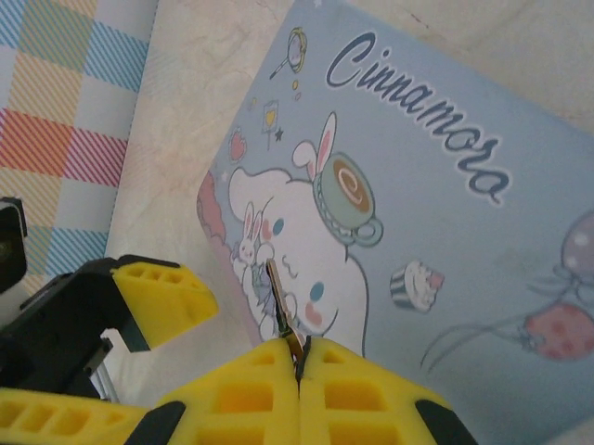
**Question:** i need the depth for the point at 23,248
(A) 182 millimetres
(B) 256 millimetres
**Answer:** (A)

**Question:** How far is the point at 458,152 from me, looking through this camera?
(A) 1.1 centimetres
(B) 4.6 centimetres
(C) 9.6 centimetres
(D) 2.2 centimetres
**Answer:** (C)

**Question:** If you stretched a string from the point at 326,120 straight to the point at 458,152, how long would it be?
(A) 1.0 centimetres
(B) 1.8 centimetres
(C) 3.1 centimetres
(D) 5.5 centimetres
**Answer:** (D)

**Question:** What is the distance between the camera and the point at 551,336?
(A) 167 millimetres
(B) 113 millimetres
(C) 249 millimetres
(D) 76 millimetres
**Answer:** (D)

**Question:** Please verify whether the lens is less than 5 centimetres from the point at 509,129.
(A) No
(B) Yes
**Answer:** (A)

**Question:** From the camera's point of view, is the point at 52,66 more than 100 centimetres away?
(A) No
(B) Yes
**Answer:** (A)

